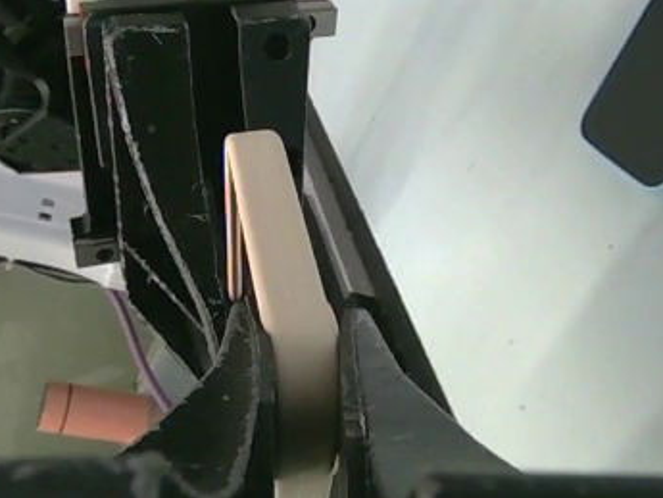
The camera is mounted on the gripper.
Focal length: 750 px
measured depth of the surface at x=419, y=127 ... 520 mm
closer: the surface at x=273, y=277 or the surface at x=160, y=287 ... The surface at x=273, y=277
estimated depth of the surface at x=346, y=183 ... 610 mm
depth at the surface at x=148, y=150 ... 202 mm
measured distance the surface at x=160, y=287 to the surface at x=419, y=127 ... 318 mm
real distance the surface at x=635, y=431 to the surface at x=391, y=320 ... 230 mm
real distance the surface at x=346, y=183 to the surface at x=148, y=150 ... 413 mm
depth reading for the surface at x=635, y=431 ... 300 mm
